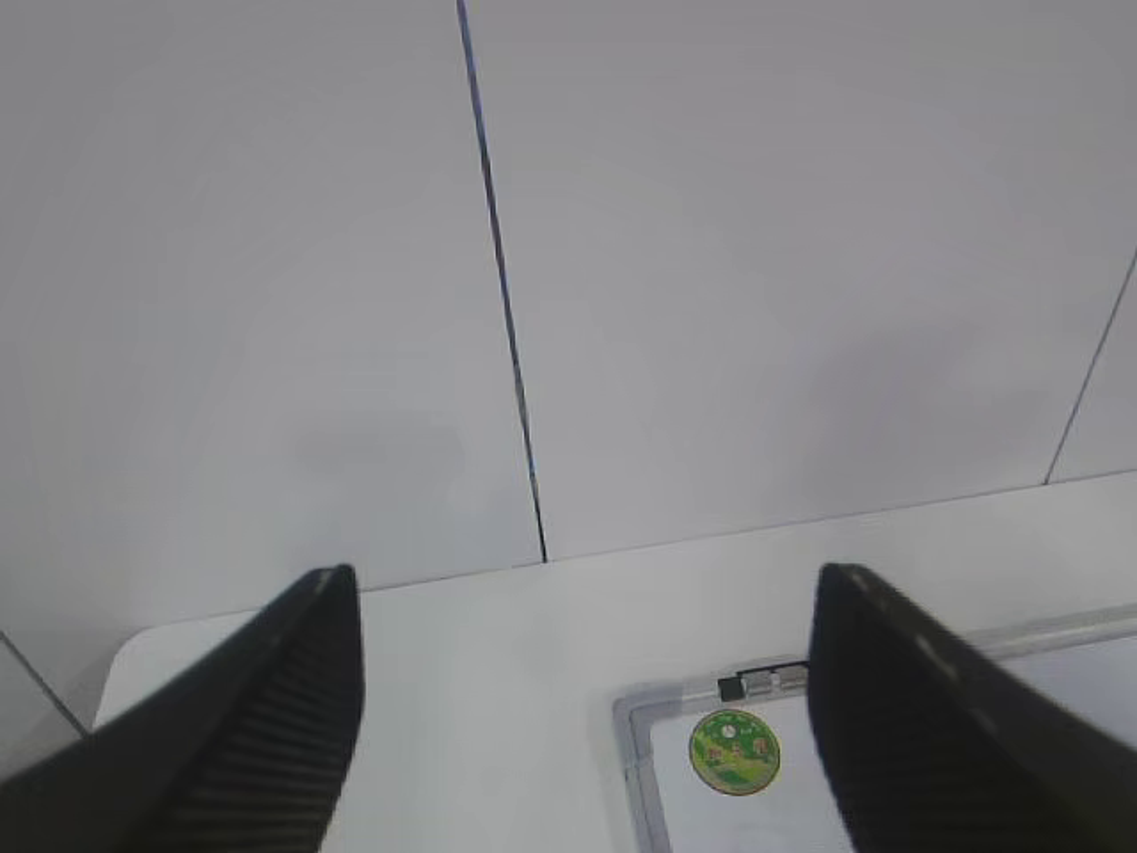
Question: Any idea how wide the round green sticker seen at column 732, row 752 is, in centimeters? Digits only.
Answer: 5.5

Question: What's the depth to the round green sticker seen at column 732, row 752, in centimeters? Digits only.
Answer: 53.3

